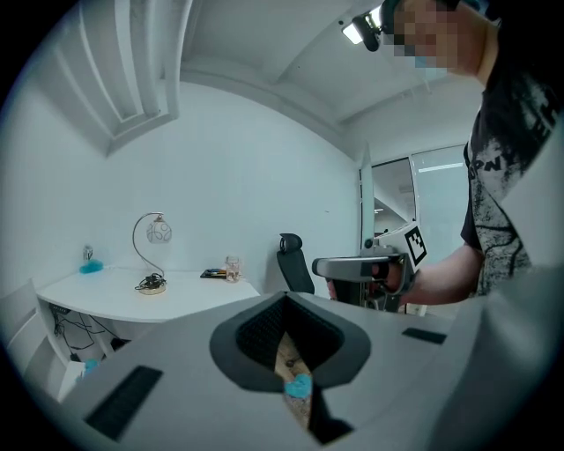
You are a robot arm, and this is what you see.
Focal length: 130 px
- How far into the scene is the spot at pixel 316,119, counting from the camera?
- Approximately 1755 mm.
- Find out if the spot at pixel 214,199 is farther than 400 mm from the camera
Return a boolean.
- True
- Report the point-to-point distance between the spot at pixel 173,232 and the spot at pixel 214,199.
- Approximately 399 mm.
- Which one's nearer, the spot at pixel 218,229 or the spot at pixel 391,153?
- The spot at pixel 218,229.
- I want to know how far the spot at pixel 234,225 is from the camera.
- Approximately 1052 mm.
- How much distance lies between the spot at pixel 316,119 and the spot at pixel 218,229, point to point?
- Approximately 2160 mm.
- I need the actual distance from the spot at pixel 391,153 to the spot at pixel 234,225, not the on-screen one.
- Approximately 2454 mm.
